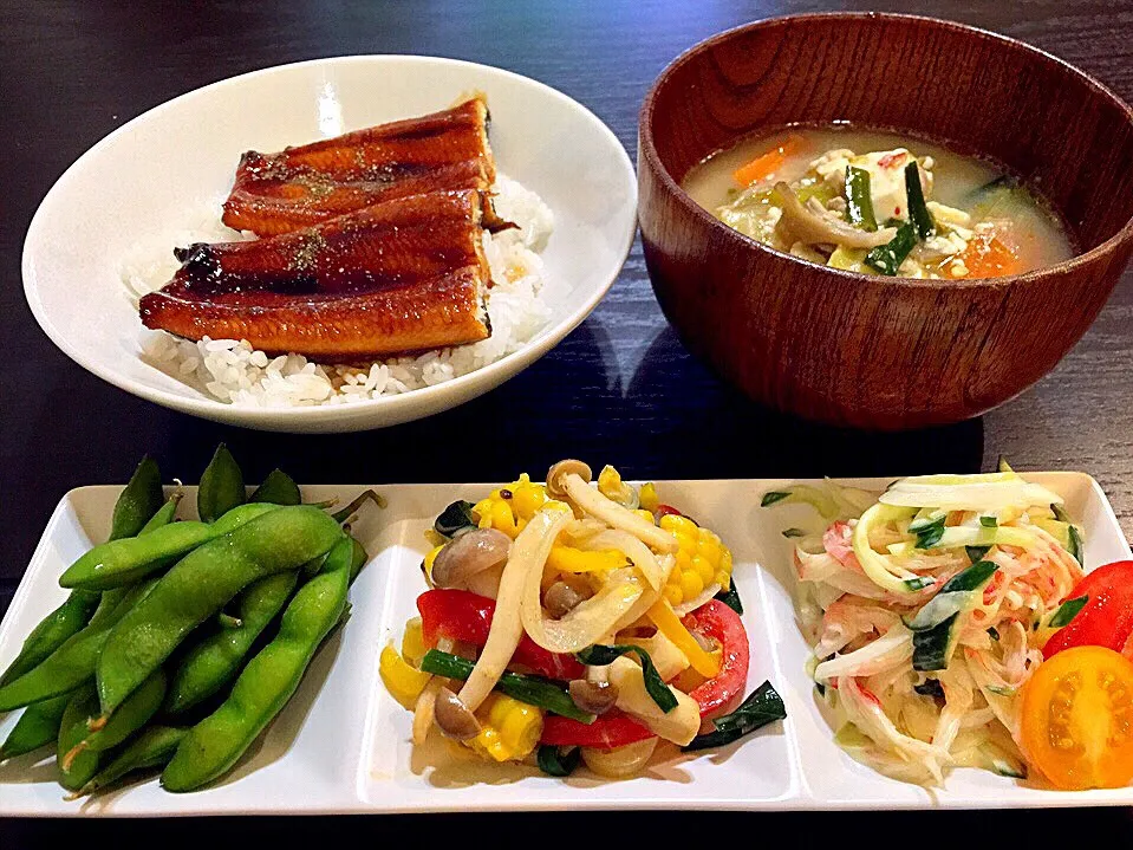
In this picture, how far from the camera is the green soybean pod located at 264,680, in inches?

Depth: 10.2 in.

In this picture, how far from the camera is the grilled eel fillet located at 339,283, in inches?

Depth: 13.1 in.

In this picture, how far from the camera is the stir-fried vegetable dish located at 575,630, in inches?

Depth: 10.1 in.

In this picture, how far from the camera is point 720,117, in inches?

Depth: 13.0 in.

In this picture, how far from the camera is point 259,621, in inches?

Depth: 10.5 in.

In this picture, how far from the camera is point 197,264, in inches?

Depth: 13.2 in.

